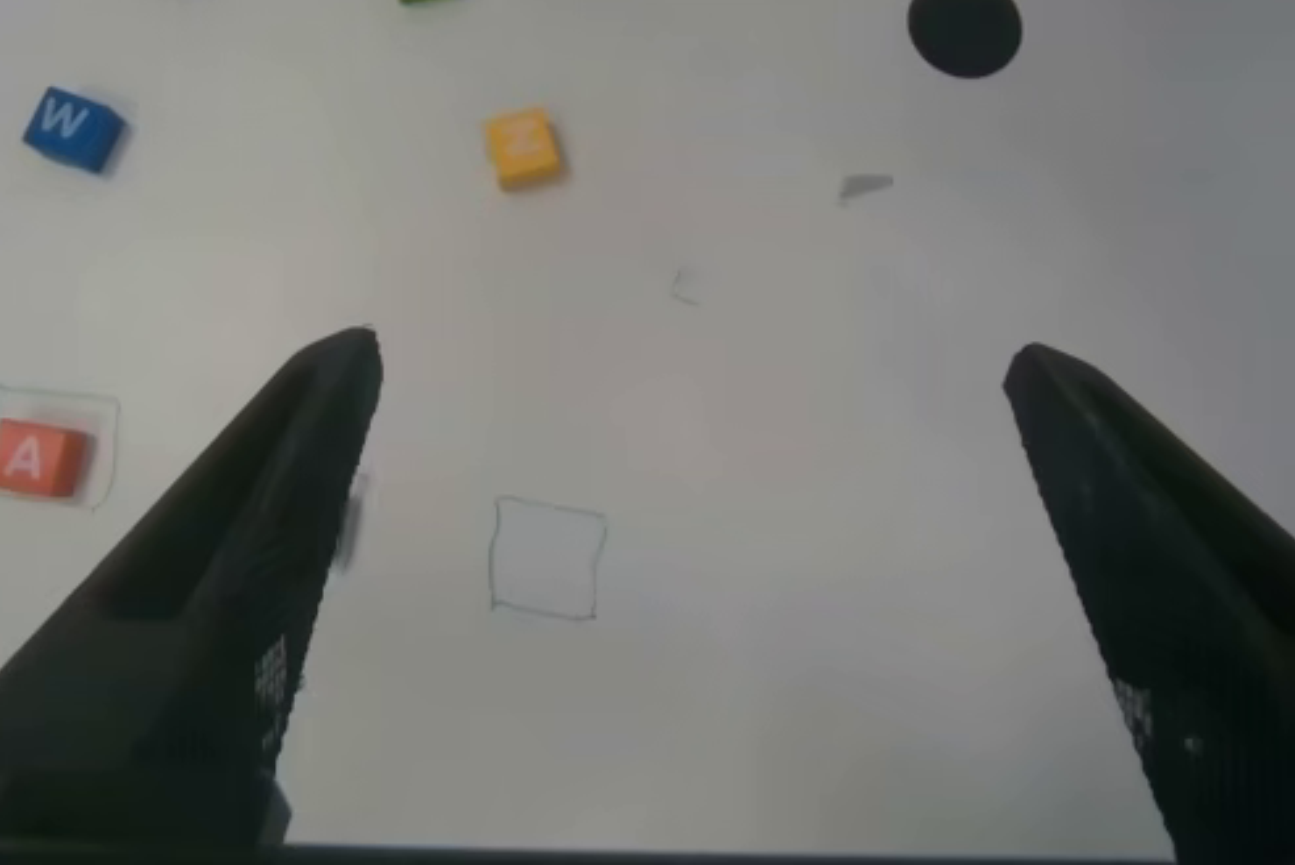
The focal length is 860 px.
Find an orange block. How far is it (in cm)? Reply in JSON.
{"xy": [35, 466], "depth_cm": 36.2}
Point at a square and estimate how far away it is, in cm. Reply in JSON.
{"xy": [547, 537], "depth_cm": 38.2}
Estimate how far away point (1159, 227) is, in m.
0.418
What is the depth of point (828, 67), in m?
0.423
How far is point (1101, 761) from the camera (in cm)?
37.8
